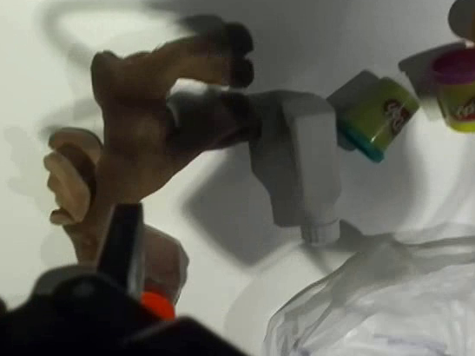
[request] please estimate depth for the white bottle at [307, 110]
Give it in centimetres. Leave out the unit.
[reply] 48.4
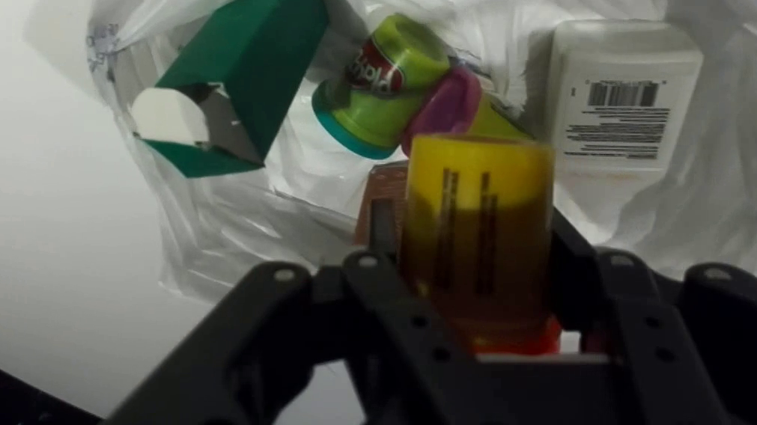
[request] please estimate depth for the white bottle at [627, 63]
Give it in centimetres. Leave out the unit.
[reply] 23.0
